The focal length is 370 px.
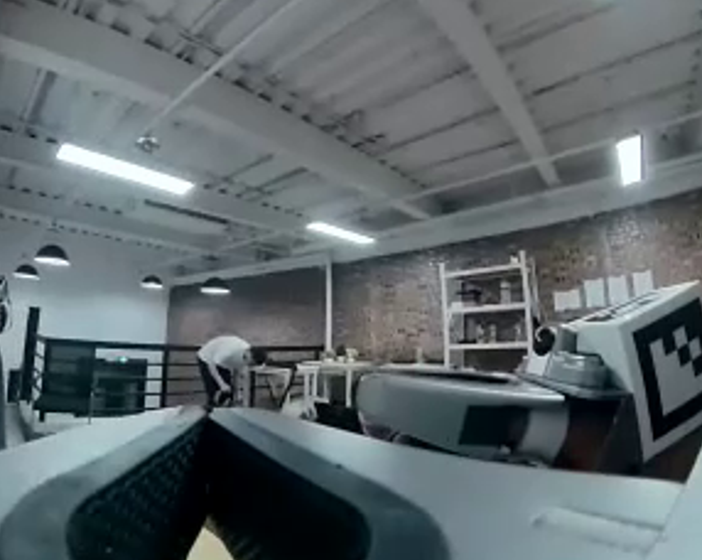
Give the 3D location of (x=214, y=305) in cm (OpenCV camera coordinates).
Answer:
(-187.4, 39.7, 501.1)

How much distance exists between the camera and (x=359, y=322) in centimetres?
535.2

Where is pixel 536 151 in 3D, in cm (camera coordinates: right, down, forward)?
(164.0, -103.5, 320.2)

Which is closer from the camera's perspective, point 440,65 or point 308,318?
point 440,65

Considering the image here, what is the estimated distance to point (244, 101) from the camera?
2373 millimetres

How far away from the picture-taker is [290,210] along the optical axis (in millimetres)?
4877

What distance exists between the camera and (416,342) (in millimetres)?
5042

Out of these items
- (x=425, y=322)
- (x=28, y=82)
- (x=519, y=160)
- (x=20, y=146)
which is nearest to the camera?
(x=28, y=82)

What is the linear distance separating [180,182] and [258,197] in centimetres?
173.8

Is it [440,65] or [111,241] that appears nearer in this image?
[440,65]

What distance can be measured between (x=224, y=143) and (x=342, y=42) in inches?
58.76

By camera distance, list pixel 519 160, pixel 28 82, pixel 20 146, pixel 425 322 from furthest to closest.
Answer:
pixel 425 322 > pixel 519 160 > pixel 20 146 > pixel 28 82

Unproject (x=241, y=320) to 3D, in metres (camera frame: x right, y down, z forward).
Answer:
(-1.468, 0.586, 5.016)

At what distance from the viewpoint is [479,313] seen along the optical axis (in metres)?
4.627

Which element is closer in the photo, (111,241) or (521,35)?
(521,35)

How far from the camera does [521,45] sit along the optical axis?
2.233 meters

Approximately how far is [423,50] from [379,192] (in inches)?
63.39

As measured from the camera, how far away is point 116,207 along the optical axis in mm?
3759

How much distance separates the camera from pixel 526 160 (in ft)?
13.020

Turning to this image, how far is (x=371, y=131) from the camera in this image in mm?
3243

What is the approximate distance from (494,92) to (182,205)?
319.0cm

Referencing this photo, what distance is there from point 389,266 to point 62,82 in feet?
14.388

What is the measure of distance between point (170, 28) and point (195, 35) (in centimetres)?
16.3
